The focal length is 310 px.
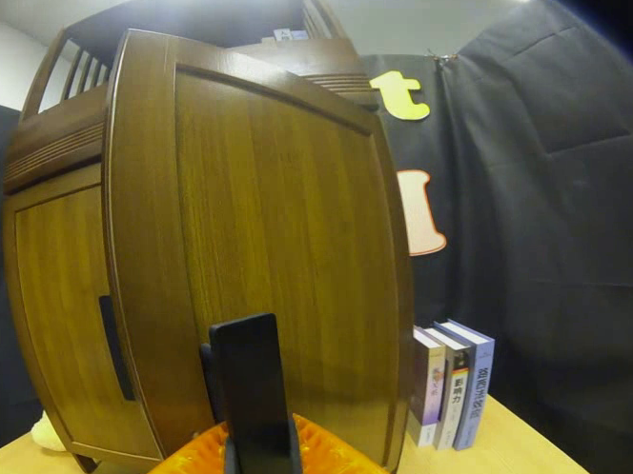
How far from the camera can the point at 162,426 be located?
109 mm

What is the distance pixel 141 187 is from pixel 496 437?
2.252 ft

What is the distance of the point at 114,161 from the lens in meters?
0.117

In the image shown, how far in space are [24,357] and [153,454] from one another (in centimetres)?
25.6

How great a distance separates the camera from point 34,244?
0.281m

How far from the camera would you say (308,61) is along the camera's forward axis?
33.0 cm

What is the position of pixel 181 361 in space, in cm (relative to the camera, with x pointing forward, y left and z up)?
(12.7, 6.5, -6.8)

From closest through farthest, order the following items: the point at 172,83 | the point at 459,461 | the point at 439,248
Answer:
the point at 172,83 → the point at 459,461 → the point at 439,248

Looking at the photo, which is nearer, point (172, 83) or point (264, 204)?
point (172, 83)

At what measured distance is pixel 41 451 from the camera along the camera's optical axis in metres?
0.275

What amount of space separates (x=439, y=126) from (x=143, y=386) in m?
1.186

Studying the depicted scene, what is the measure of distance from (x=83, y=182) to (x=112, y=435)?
15.76 inches

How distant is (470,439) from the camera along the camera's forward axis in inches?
15.38

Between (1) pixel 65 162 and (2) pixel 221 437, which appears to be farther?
(1) pixel 65 162

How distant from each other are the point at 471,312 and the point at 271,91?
941 millimetres

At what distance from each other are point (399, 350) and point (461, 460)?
0.339m

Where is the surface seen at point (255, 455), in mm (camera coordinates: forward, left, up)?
(100, 23, -108)

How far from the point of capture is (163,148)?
0.459ft

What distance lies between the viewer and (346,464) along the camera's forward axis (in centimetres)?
8.3

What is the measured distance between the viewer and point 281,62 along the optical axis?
0.327 meters

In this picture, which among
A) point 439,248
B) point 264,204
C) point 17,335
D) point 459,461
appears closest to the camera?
point 264,204

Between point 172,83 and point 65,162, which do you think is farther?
point 65,162

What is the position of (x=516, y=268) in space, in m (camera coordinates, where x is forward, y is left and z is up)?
(0.699, -0.545, -0.070)
